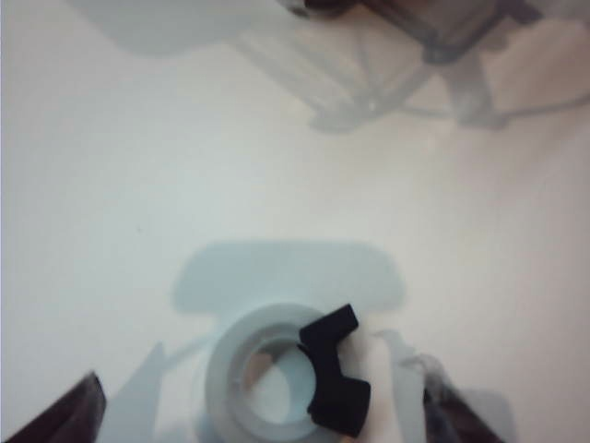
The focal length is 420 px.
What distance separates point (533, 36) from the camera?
0.23 meters

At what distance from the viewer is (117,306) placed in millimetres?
151

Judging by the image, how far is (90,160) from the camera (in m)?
0.18

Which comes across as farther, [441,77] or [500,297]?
[441,77]

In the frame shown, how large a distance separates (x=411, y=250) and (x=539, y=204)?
0.06 meters

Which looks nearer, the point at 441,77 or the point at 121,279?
the point at 121,279

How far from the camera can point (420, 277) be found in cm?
16.6

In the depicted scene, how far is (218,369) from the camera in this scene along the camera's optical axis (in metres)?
0.14

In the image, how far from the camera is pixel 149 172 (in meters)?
0.18

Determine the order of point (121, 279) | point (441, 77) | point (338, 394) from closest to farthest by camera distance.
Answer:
1. point (338, 394)
2. point (121, 279)
3. point (441, 77)

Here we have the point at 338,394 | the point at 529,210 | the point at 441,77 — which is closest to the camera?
the point at 338,394

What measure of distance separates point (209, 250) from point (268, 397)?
58mm

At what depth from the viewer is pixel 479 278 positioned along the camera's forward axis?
0.17 meters

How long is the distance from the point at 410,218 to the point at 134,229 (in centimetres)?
11.2

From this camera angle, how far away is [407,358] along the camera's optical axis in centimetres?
15.2

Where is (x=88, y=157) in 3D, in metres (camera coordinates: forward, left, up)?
(0.176, 0.090, 0.027)

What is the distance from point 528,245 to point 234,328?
0.410 ft

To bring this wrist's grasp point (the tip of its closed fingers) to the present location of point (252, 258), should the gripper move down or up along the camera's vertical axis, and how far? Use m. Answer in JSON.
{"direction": "up", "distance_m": 0.024}

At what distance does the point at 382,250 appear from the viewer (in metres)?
0.17

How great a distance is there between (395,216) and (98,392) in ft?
0.41

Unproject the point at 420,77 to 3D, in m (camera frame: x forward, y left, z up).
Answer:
(0.211, -0.059, 0.073)

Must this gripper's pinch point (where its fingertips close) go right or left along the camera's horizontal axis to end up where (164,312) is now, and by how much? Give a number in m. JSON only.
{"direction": "left", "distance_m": 0.041}

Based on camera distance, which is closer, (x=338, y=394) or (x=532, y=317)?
(x=338, y=394)

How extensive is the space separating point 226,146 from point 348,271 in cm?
7.6

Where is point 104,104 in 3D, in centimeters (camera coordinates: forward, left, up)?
(18.8, 8.9, 5.3)

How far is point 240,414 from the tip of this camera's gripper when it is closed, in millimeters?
47

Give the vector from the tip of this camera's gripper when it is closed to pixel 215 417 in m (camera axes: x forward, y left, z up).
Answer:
(0.038, 0.018, -0.024)
